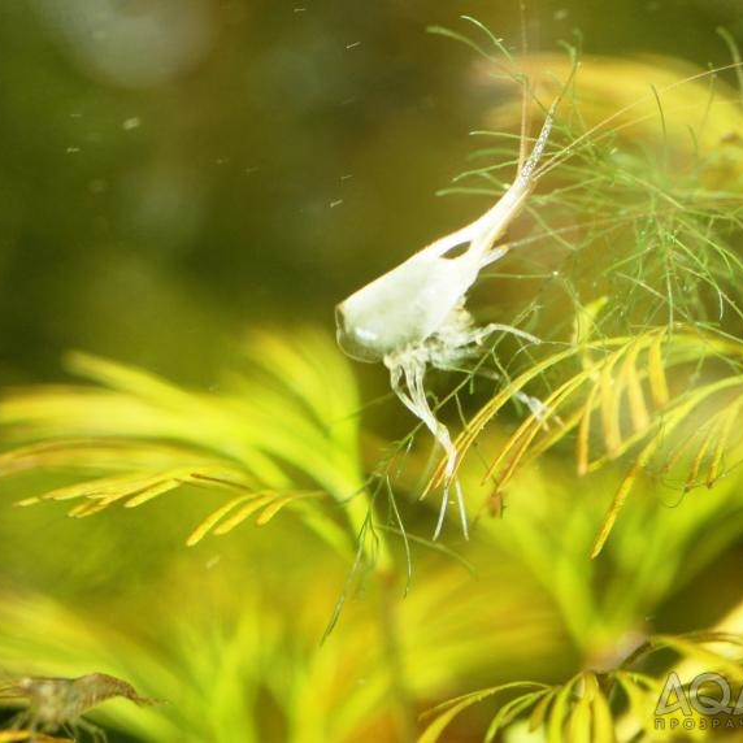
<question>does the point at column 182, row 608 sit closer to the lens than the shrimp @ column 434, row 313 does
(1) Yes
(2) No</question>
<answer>2</answer>
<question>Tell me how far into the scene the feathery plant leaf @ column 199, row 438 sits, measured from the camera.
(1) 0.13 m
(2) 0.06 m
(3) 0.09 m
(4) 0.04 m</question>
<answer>3</answer>
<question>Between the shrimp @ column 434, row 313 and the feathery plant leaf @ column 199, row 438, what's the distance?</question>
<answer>0.02 m</answer>
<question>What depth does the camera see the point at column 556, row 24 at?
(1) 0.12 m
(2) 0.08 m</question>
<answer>1</answer>
